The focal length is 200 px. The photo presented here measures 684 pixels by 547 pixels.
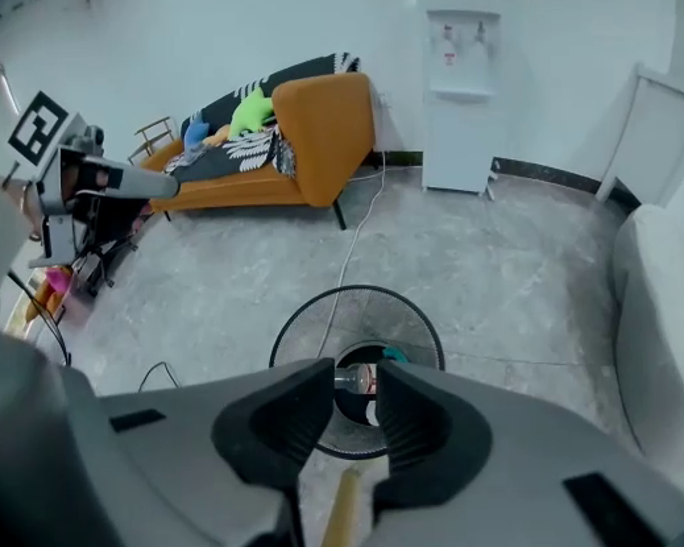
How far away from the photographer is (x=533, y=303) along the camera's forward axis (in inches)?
17.13

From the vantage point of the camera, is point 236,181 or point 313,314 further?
point 236,181

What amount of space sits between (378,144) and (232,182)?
80.6 centimetres

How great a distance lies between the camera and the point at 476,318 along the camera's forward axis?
1.539 ft

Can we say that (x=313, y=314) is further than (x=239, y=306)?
No

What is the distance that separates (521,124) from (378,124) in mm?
741

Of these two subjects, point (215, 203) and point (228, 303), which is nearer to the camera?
point (228, 303)

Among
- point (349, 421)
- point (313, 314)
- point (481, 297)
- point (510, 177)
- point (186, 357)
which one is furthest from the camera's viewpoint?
point (510, 177)

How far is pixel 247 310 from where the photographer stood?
66.7 centimetres

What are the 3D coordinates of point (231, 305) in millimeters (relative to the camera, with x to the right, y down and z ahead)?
(-415, 121, 699)

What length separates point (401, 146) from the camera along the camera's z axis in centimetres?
95.7

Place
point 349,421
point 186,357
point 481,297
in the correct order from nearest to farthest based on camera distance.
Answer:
point 349,421, point 481,297, point 186,357

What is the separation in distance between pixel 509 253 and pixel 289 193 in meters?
0.80

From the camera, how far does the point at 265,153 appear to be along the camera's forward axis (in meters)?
0.56

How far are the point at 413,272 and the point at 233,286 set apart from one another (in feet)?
2.22

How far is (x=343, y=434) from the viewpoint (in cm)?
39.3

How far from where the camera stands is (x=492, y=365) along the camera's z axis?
38.9 centimetres

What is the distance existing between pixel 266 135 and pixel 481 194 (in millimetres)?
966

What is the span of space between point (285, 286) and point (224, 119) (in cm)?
128.9

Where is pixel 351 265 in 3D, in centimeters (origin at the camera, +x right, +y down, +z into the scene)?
(3.1, -2.7, 68.0)

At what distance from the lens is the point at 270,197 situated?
714mm

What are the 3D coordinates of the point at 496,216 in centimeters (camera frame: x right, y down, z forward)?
(63.2, -22.9, 66.1)

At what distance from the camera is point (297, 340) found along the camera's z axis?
318 millimetres
